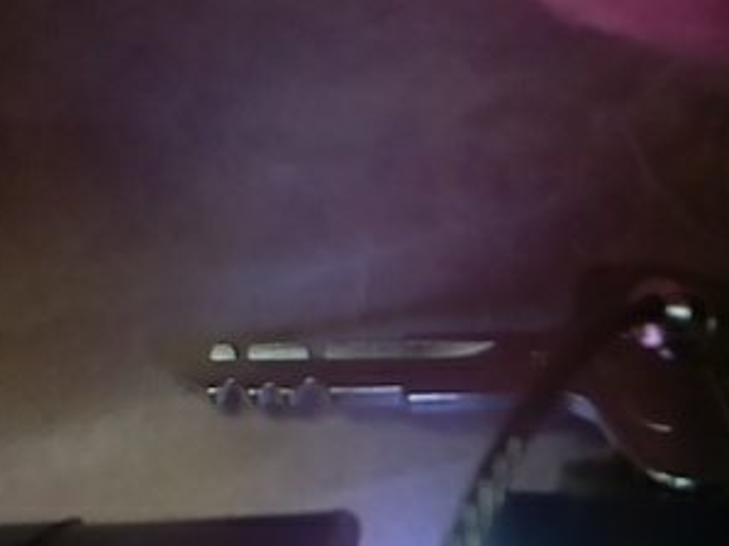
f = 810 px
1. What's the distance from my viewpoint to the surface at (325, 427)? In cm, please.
7.6
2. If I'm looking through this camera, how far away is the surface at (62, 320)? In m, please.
0.072
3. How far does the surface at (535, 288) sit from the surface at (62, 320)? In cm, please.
4.5
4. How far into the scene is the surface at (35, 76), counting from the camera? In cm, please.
6.2
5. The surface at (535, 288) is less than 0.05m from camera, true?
Nope.
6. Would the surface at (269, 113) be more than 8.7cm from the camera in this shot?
Nope.
